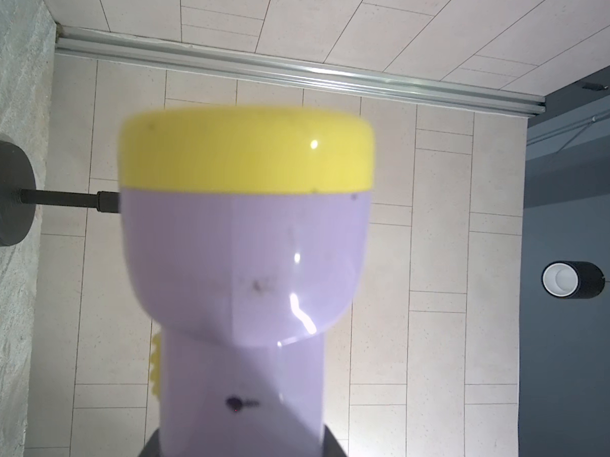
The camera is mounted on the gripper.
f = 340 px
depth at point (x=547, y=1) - 56 centimeters.
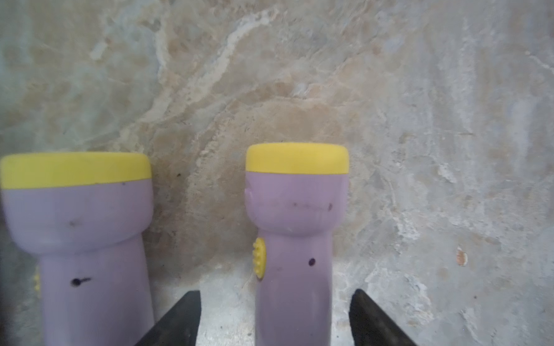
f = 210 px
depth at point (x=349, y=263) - 12 centimeters.
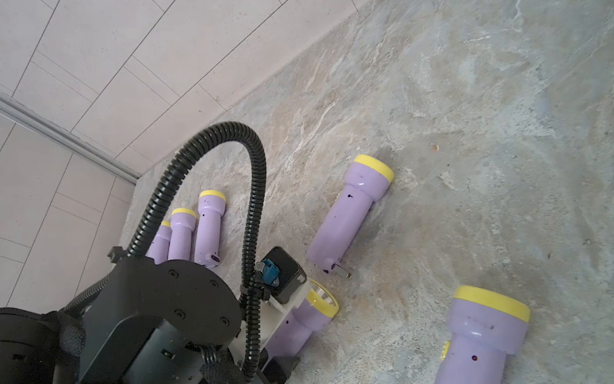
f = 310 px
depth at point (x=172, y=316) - 16 centimeters.
